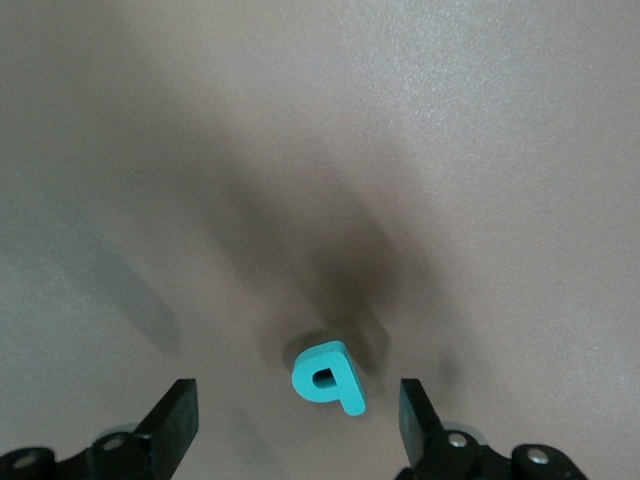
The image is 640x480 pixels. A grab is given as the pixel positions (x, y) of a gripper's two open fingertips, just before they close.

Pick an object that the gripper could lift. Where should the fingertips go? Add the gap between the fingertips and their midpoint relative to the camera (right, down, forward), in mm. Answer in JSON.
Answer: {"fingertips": [[267, 369], [393, 388]], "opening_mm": 53, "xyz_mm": [3, 56, 162]}

